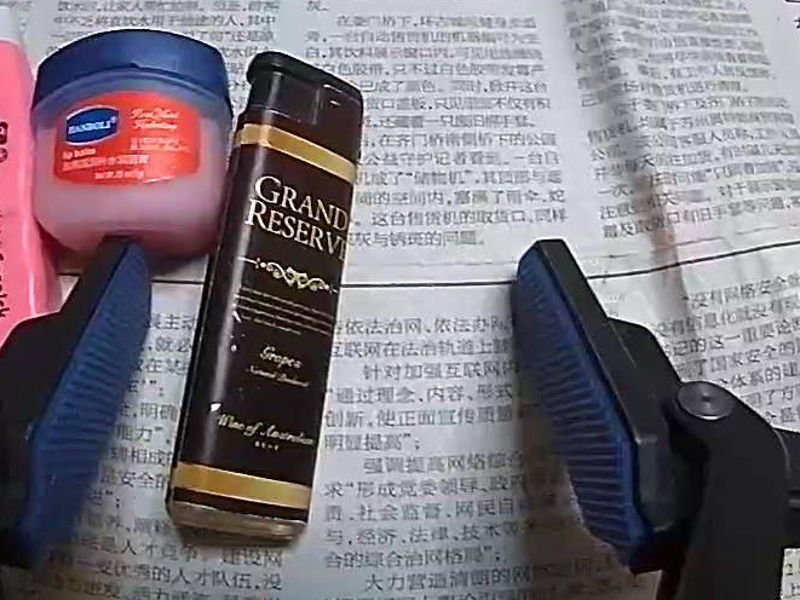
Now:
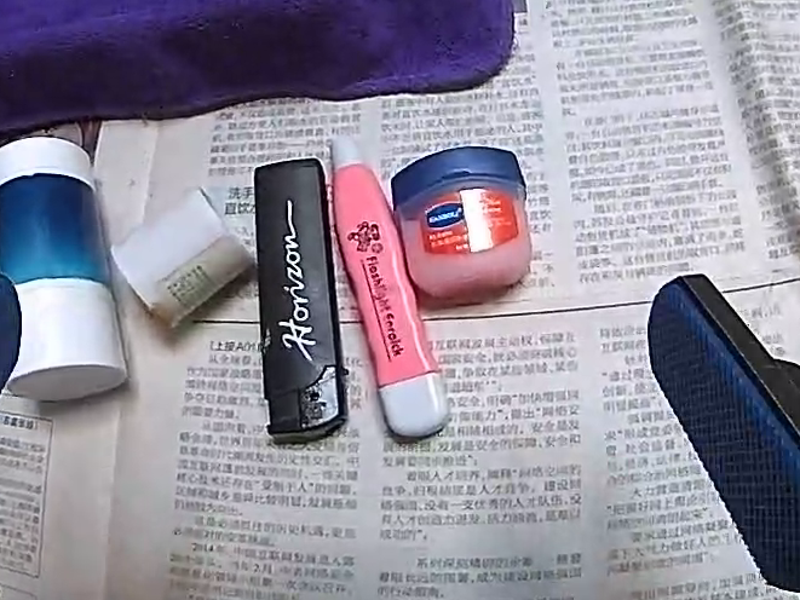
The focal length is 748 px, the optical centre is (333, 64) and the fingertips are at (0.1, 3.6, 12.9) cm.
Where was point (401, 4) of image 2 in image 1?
out of view
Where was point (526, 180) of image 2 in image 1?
[233, 91]
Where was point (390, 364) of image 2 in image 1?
out of view
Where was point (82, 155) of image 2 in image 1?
out of view
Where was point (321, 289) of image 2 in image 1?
out of view
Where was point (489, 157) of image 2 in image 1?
[176, 48]
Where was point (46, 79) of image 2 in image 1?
out of view
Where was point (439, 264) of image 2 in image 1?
[71, 195]
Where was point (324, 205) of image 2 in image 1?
out of view
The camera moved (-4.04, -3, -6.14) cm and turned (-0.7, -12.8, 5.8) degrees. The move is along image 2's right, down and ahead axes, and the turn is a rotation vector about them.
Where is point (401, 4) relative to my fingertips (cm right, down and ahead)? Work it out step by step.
In image 1: out of view, so can't triangulate
Depth by eye ≈ 22.7 cm
Right of the camera = (x - centre x) × depth / focal length = (401 - 333) × 22.7 / 748 = 2.1 cm
Down from the camera = (y - centre y) × depth / focal length = (4 - 64) × 22.7 / 748 = -1.8 cm
Offset = (right, down, depth) - fingertips = (2.1, -1.8, 22.7) - (0.1, 3.6, 12.9) = (2.0, -5.4, 9.8) cm
Between the fingers? no
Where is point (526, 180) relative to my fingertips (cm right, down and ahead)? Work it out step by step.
In image 1: (233, 91)
Lens distortion: small
Without the rotation = (233, 91) rotated by (0.7, 12.8, -5.8) degrees = (403, 83)
Disparity in x = 403 - 526 = -123 px
Pixels from centre = 403 - 333 = 70 px
Depth = (focal length × move right - pixels from centre × move ahead) / disparity = (748 × (-4.04) - 70 × (-6.14)) / (-123) = (-3021.92 - (-429.8)) / (-123) = -2592.12 / (-123) = 21.1 cm
Right of the camera ≈ 5.6 cm
Down from the camera ≈ 3.4 cm
Offset = (right, down, depth) - fingertips = (5.6, 3.4, 21.1) - (0.1, 3.6, 12.9) = (5.5, -0.2, 8.2) cm
Between the fingers? no
